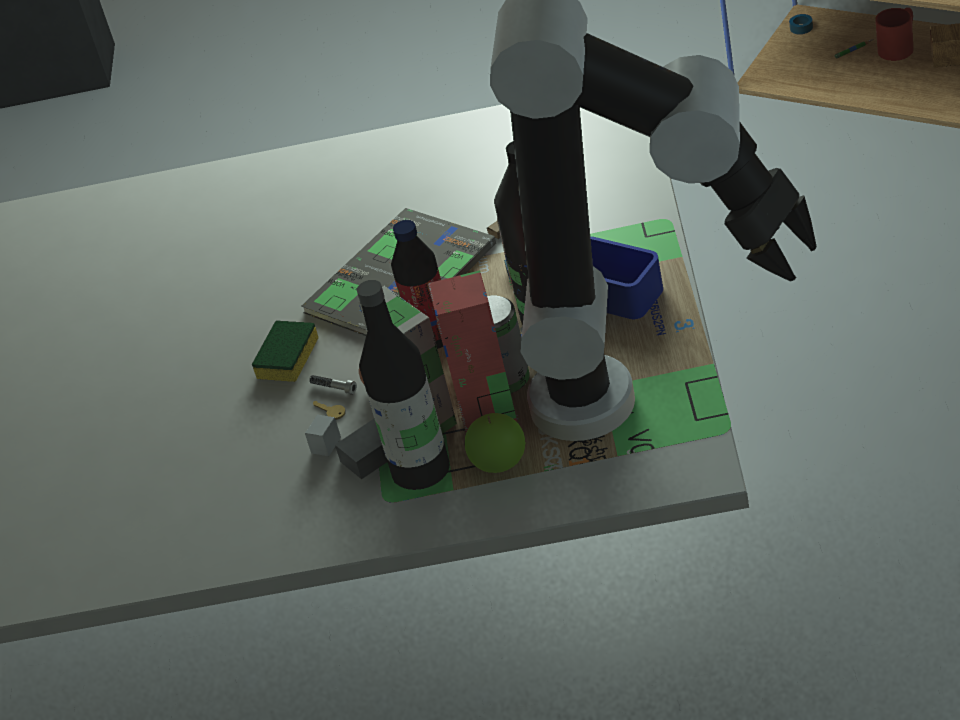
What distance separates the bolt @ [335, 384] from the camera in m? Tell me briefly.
Around 2.77 meters.
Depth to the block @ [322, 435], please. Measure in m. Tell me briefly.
About 2.66 meters.
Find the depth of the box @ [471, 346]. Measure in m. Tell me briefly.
2.54 meters or so.
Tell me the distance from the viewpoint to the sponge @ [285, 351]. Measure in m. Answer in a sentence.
The sponge @ [285, 351] sits about 2.82 meters away.
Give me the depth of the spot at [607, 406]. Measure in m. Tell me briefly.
Approximately 2.61 meters.
